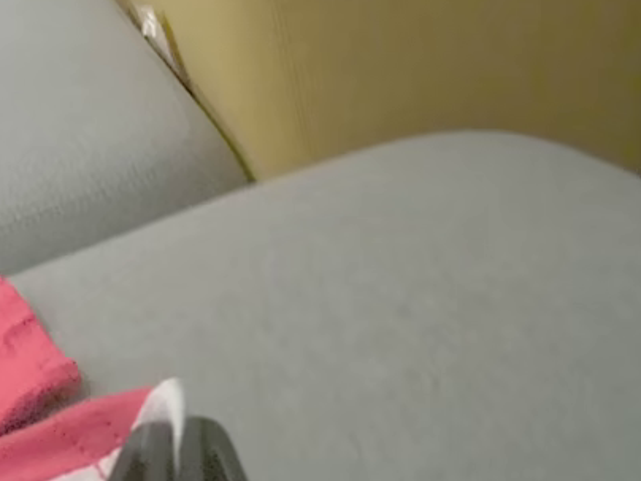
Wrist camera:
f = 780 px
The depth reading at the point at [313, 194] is 18.2 inches.
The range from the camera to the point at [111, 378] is 13.0 inches.
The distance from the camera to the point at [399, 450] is 10.8 inches.
